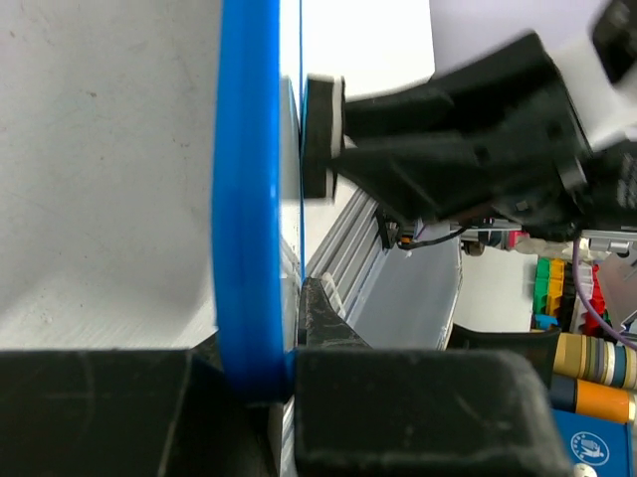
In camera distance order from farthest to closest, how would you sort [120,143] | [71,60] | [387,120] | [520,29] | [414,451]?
[520,29], [387,120], [120,143], [71,60], [414,451]

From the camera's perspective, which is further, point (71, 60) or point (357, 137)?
point (357, 137)

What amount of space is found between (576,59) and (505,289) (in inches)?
108.15

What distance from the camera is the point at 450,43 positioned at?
0.661m

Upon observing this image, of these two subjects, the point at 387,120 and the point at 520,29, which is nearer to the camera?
the point at 387,120

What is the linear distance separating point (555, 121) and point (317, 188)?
0.121 meters

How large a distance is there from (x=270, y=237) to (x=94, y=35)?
7.27 inches

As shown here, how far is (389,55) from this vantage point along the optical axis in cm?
48.2

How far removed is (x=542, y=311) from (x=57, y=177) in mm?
3076

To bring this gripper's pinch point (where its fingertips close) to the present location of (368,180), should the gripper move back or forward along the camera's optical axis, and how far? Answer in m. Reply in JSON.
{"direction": "forward", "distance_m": 0.069}

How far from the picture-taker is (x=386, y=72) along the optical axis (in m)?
0.479

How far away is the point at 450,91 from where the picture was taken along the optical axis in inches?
8.28

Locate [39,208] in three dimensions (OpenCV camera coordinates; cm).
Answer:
(-11.6, -1.5, 16.5)

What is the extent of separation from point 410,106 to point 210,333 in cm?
18.9

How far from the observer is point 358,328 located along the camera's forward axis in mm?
483

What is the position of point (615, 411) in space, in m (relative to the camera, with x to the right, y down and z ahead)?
(1.376, 0.767, 1.747)

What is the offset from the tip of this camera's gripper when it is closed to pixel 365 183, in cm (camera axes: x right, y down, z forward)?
(3.6, -5.0, 7.0)

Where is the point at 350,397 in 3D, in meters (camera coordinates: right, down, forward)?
(0.003, 0.013, 0.032)

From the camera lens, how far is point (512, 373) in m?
0.033

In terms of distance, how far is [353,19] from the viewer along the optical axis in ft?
1.285

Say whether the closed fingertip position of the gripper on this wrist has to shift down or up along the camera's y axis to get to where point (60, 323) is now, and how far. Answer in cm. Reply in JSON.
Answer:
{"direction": "down", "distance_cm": 2.0}

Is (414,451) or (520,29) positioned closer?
(414,451)

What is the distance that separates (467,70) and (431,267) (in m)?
0.605

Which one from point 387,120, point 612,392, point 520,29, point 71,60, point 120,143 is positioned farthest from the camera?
point 612,392

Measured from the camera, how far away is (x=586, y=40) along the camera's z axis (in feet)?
0.652

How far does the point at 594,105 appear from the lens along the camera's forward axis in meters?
0.194

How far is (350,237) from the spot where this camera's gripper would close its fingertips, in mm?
296
